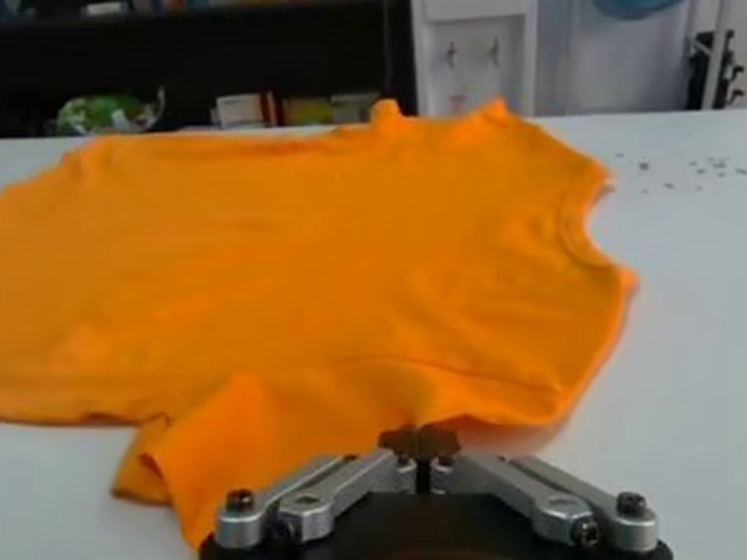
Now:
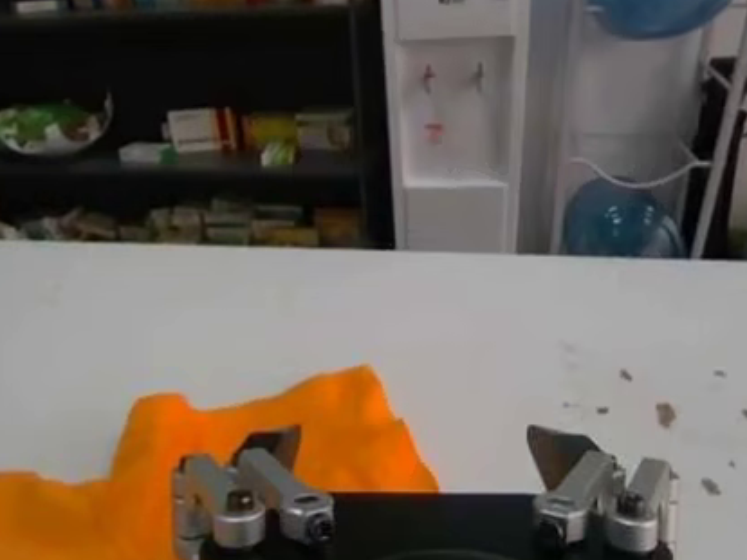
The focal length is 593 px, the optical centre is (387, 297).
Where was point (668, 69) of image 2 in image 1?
[659, 48]
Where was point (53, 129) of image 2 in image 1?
[118, 114]
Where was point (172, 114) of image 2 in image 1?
[220, 100]
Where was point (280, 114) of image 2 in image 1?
[316, 97]
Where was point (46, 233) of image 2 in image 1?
hidden
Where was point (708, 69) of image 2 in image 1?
[694, 44]
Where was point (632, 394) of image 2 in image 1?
[622, 160]
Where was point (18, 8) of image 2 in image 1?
[88, 9]
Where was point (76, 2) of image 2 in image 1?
[136, 4]
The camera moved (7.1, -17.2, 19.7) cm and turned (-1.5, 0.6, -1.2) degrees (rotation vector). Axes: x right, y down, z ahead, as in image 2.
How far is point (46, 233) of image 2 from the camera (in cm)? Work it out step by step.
Same point in image 1: hidden, so can't triangulate
Estimated depth ≈ 194.0 cm
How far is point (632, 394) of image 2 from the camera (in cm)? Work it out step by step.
Same point in image 1: (622, 160)
Lens distortion: small
Without the rotation = (622, 160) rotated by (1.5, -0.6, 1.2) degrees = (619, 149)
Disparity in y = 149 − 394 = -245 px
Pixels from centre = 149 − 297 = -148 px
Depth = (focal length × move down − pixels from centre × move ahead) / disparity = (593 × (-17.2) − (-148) × 19.7) / (-245) = (-10199.6 − (-2915.6)) / (-245) = -7284 / (-245) = 29.7 cm
